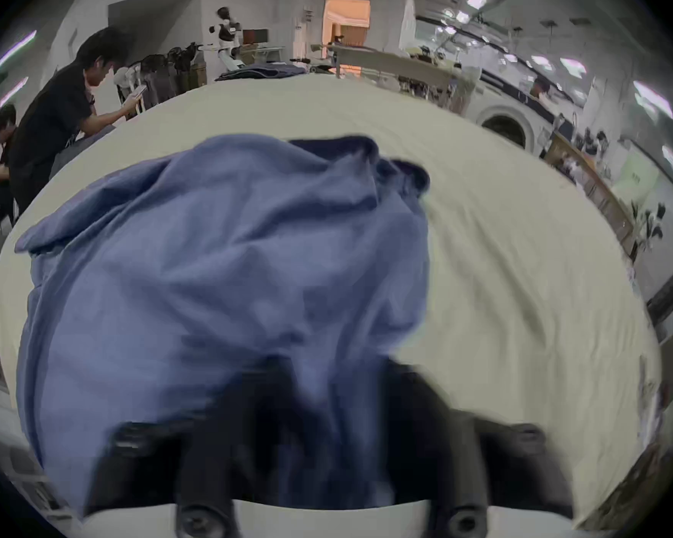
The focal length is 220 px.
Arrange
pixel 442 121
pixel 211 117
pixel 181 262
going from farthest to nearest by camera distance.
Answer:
pixel 442 121, pixel 211 117, pixel 181 262

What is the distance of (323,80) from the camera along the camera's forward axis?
0.55 metres

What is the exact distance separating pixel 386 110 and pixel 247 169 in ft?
1.29

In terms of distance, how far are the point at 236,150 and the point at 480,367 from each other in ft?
0.86

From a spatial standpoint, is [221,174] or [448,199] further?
[448,199]

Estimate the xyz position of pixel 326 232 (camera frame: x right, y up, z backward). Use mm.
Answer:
(-8, 29, -169)

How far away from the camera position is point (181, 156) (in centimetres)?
14.9

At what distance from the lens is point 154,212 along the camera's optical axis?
0.14 metres

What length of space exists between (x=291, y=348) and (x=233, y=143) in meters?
0.18

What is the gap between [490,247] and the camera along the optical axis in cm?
18.5

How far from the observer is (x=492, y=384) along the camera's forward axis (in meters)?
0.12

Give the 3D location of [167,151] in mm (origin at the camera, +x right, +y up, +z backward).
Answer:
(-222, 154, -201)

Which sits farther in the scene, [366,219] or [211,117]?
[211,117]

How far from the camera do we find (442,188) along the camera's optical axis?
0.23 meters

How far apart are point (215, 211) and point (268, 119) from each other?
0.22m

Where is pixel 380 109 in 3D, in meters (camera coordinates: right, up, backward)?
(0.098, 0.344, -0.383)

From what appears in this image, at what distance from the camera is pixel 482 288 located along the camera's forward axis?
0.16 meters

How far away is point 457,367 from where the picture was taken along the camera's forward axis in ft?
0.40

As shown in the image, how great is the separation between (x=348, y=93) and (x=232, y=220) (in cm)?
53.6

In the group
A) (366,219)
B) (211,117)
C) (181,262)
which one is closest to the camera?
(181,262)

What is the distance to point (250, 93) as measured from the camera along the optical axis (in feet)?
1.23

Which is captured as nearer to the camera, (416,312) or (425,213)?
(416,312)

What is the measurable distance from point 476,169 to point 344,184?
0.27 meters
